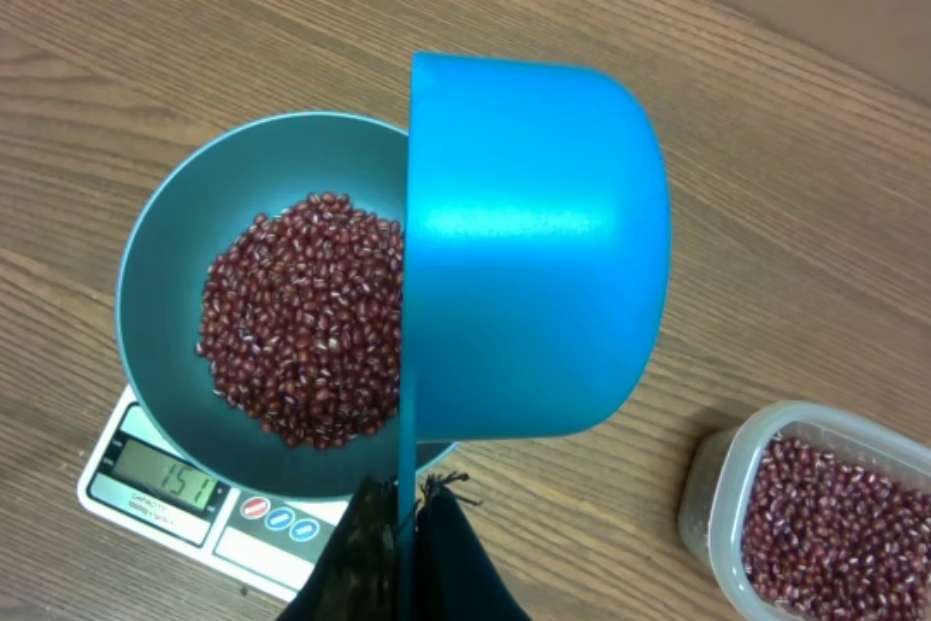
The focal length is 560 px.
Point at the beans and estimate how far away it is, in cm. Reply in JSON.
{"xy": [304, 337], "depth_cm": 27.4}
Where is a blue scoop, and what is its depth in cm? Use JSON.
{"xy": [537, 259], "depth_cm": 9.5}
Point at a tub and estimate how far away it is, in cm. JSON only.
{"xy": [830, 516], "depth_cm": 31.6}
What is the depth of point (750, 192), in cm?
38.8
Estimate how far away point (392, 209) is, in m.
0.297
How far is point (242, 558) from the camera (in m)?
0.295
